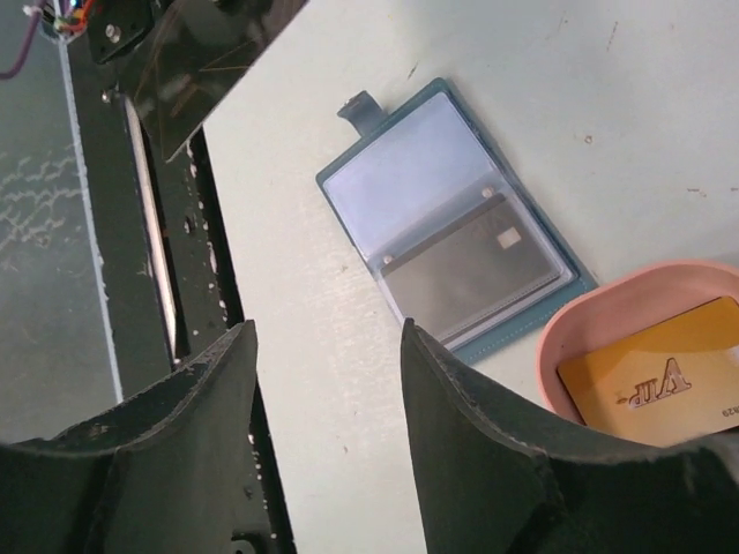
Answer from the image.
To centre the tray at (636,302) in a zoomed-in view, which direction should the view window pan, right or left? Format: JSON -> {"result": "right"}
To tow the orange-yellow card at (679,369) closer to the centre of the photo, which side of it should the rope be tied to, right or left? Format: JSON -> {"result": "left"}
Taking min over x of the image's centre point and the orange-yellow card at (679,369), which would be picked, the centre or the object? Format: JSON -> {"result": "the centre"}
